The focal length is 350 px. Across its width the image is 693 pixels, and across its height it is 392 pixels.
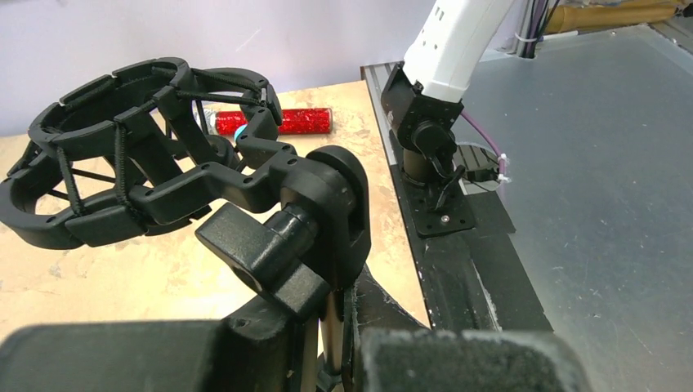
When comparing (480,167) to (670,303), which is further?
(480,167)

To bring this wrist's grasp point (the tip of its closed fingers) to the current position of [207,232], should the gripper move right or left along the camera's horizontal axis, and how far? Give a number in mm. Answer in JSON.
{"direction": "left", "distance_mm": 25}

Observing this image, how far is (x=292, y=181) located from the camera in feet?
0.27

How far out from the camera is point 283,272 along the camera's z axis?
78 mm

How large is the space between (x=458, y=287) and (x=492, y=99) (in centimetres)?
34.5

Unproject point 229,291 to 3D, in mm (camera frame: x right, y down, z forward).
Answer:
(-142, 107, 404)

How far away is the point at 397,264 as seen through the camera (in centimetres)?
40.6

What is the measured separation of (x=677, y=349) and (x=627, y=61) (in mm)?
505

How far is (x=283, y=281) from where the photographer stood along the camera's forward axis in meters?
0.08

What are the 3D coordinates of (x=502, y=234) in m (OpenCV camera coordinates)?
(0.175, 0.042, 0.408)

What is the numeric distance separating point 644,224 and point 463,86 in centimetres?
26.8

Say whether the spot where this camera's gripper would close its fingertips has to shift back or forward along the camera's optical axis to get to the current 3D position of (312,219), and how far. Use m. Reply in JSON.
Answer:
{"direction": "back", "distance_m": 0.066}

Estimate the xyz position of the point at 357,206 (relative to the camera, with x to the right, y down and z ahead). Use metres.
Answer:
(0.001, 0.002, 0.091)

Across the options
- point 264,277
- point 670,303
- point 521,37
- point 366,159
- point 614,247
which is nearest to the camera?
point 264,277

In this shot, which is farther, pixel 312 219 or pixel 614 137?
pixel 614 137

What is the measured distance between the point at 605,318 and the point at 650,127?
1.054ft

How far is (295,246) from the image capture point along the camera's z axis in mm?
79

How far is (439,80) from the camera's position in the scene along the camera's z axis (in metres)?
0.34

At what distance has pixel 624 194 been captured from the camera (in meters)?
0.43

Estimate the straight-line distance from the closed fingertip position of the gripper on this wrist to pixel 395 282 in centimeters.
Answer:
26.0

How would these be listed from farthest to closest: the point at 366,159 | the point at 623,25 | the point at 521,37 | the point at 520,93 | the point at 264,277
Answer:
the point at 623,25
the point at 521,37
the point at 520,93
the point at 366,159
the point at 264,277

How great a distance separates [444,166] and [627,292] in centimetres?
22.5

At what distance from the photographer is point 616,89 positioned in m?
0.56

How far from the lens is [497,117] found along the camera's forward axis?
541mm

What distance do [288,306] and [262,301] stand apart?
1.0cm

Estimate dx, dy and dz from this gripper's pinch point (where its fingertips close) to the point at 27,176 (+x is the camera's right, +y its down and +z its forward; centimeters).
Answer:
(-10.4, -3.2, -2.9)

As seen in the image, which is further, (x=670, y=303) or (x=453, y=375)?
(x=670, y=303)
